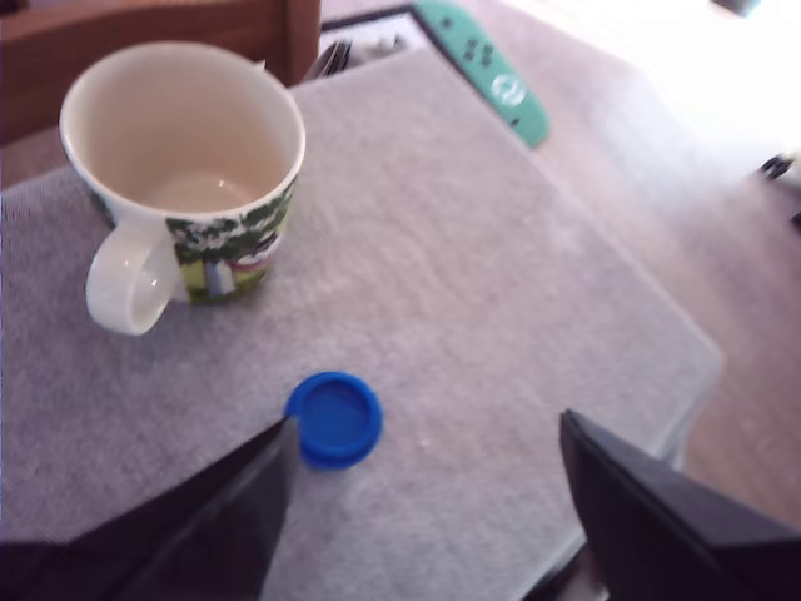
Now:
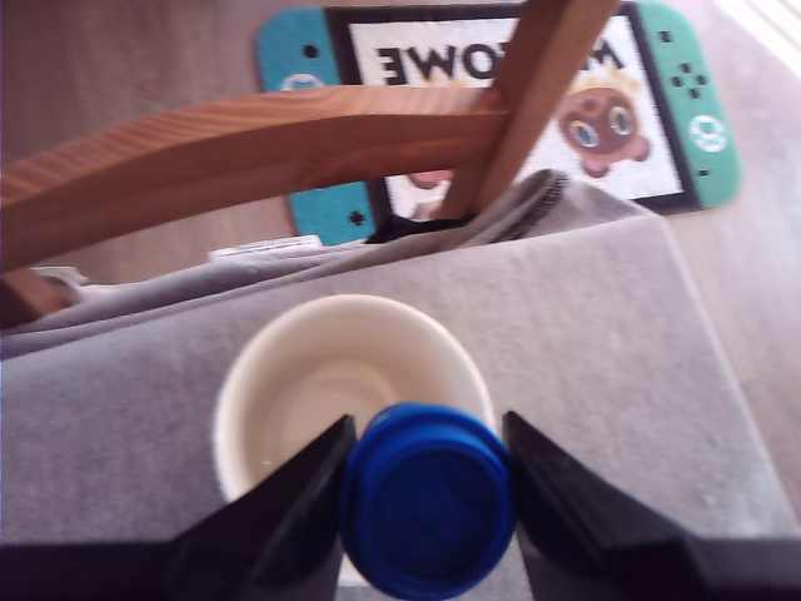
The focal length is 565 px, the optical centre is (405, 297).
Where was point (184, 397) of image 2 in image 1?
[57, 225]
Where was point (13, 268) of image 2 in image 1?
out of view
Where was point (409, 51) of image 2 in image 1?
hidden
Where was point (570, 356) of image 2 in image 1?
[386, 147]
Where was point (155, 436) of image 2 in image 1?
[39, 259]
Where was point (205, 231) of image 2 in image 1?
hidden
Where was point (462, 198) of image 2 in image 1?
hidden
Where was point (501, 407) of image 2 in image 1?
[341, 191]
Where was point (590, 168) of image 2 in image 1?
hidden
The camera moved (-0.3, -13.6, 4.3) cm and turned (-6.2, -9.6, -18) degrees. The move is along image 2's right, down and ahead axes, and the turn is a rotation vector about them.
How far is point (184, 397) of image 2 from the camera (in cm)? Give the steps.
Same point in image 1: (57, 225)
Lens distortion: small
Corrected for the turn = (57, 225) rotated by (6.2, 9.6, 18) degrees = (213, 85)
Disparity in y = 85 - 397 = -312 px
Pixels from centre = 85 - 297 = -212 px
Depth = (focal length * move down - pixels from centre * move ahead) / disparity = (565 * (-13.6) - (-212) * 4.3) / (-312) = (-7684 - (-911.6)) / (-312) = -6772.4 / (-312) = 21.7 cm
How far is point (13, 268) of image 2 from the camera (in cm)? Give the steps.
Same point in image 1: out of view, so can't triangulate
Depth by eye: about 25.9 cm
